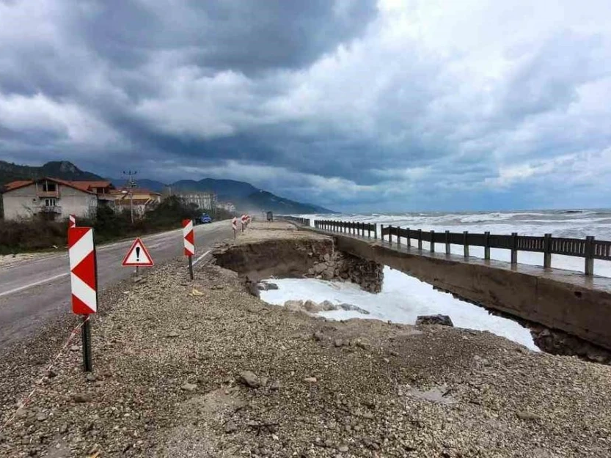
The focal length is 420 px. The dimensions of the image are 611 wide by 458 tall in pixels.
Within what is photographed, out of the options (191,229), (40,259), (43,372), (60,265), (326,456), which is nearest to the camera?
(326,456)

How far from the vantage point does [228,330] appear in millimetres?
5651

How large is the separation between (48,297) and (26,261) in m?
9.61

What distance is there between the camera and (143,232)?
38522mm

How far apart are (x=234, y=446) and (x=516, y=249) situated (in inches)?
319

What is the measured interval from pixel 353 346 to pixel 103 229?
35.4m

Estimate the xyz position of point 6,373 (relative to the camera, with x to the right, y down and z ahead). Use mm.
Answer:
(-2951, 1429, 4295)

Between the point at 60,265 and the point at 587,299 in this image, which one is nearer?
the point at 587,299

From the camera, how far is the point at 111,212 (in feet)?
133

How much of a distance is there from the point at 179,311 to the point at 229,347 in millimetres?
2056

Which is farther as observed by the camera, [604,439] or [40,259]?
[40,259]

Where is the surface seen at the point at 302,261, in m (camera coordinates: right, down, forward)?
(-0.12, 1.57, 20.13)

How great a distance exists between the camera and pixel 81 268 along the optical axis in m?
4.29

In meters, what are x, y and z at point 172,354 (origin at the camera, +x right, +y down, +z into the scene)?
(-1.45, 1.37, 4.67)

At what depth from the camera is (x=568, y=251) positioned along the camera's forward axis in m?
7.85

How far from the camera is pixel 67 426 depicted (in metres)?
3.18

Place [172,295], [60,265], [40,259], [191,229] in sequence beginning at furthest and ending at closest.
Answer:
[40,259] > [60,265] > [191,229] > [172,295]

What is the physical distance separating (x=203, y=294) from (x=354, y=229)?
1682cm

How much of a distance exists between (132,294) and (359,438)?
6125 millimetres

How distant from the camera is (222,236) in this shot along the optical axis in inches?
1060

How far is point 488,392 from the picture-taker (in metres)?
3.77

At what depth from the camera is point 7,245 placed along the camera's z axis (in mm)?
23474

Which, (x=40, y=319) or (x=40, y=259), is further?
(x=40, y=259)
